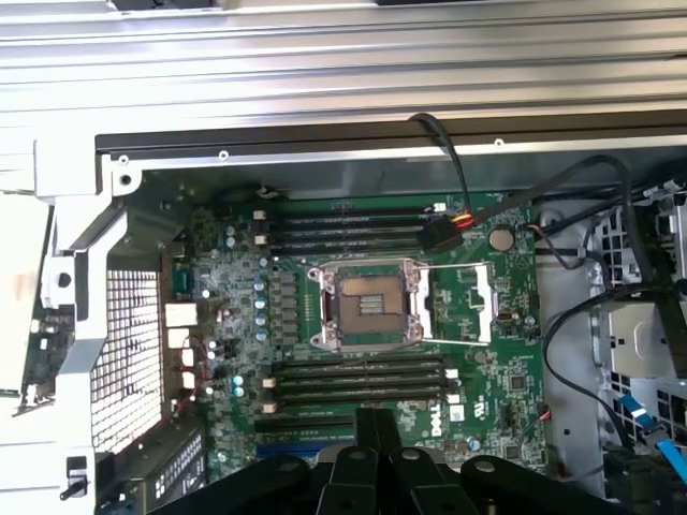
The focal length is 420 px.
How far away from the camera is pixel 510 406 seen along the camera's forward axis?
35.2cm

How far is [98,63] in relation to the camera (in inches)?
15.17

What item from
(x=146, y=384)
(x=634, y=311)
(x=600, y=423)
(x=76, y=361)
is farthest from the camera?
(x=600, y=423)

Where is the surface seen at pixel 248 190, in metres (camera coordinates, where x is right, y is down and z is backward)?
(-0.073, -0.056, -0.329)

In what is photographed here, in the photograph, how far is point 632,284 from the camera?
27.9 cm

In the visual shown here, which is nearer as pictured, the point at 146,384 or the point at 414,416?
the point at 146,384

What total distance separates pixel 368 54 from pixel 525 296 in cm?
25.6

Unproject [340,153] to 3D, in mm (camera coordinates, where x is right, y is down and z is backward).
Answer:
(-1, -54, -209)

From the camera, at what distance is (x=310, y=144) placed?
0.688 ft

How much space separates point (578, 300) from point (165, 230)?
1.122 feet

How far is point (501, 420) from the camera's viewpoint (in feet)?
1.158

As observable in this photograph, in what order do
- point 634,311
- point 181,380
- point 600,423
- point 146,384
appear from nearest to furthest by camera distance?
1. point 634,311
2. point 146,384
3. point 181,380
4. point 600,423

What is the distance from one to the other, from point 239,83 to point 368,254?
19.6 cm

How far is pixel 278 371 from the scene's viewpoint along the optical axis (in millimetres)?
350

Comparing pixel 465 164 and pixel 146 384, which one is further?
pixel 146 384

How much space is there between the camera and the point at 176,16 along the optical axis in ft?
1.262

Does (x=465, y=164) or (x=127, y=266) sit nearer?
(x=465, y=164)

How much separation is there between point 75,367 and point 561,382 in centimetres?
36.4

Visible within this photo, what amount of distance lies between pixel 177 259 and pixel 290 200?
0.349 ft

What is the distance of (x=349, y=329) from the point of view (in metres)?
0.355

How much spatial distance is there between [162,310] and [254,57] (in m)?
0.239

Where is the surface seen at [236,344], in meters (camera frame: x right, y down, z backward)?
(-0.089, 0.070, -0.356)

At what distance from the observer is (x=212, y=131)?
0.689 feet
